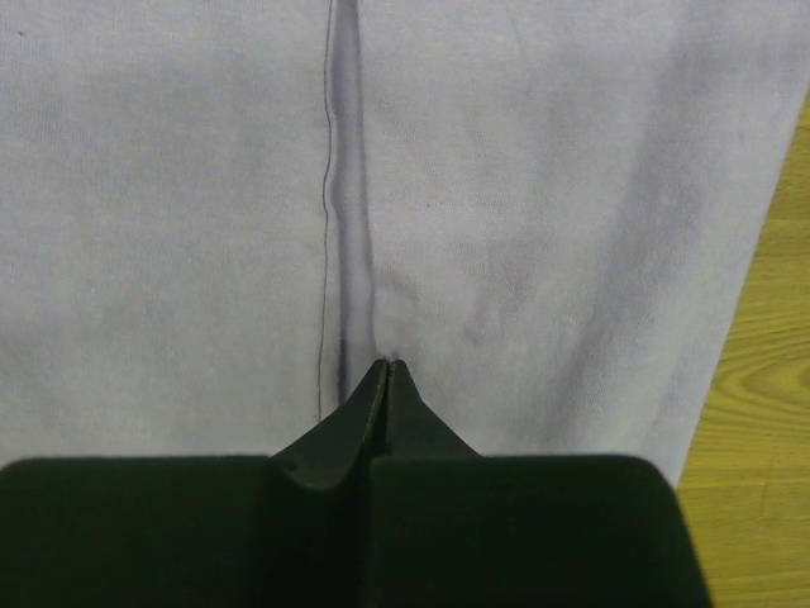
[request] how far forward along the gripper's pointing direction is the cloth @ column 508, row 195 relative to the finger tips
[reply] approx. 3.2 cm
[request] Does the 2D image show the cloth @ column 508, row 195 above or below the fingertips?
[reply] above
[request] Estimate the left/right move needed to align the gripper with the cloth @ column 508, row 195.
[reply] right 3.4 cm
